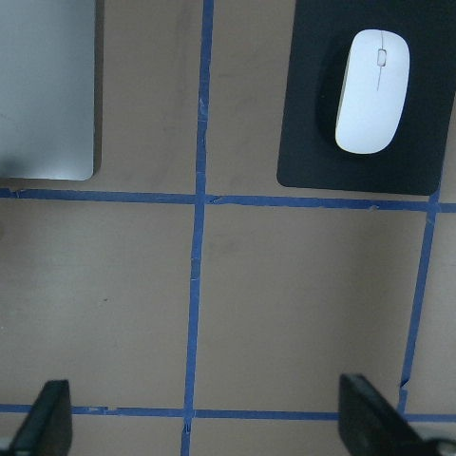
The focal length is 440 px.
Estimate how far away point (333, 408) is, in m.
0.490
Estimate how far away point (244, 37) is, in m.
0.413
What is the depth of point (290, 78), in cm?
42.1
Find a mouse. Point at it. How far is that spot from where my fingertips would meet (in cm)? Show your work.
Where the fingertips would meet: pixel (202, 390), depth ≈ 16.0 cm
Mouse: pixel (377, 71), depth ≈ 39.9 cm
Ahead = object depth - fingertip depth = 39.9 - 16.0 = 23.9 cm
Right of the fingertips ≈ 17.5 cm
Down from the fingertips ≈ -20.0 cm
Distance = √(ahead² + right² + down²) = √(23.9² + 17.5² + (-20.0)²) = 35.7 cm
